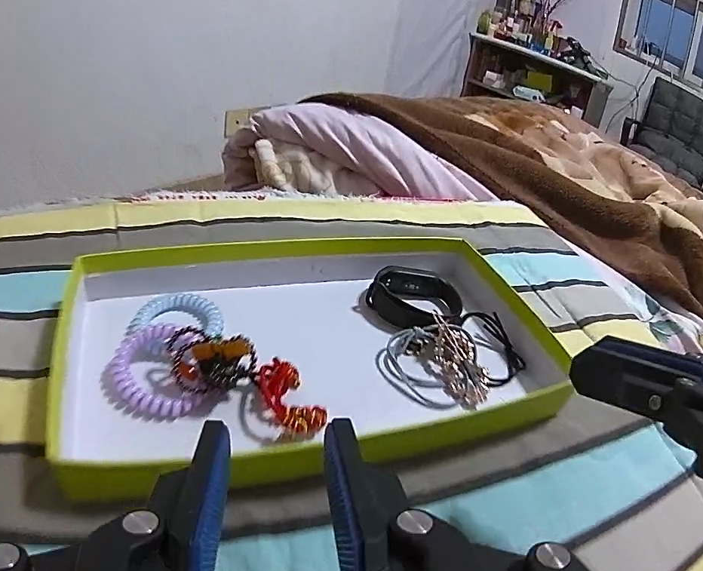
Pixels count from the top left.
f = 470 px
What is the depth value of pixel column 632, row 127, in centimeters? Close to 199.7 centimeters.
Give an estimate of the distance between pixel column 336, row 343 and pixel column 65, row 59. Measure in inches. About 43.1 inches apart.
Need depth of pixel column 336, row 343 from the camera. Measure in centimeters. Pixel column 336, row 343 sits about 27.5 centimeters away.
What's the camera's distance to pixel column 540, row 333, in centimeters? About 28.4 centimeters from the camera.
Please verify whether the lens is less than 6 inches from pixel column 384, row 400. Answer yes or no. no
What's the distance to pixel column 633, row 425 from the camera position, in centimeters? Roughly 27.0 centimeters.
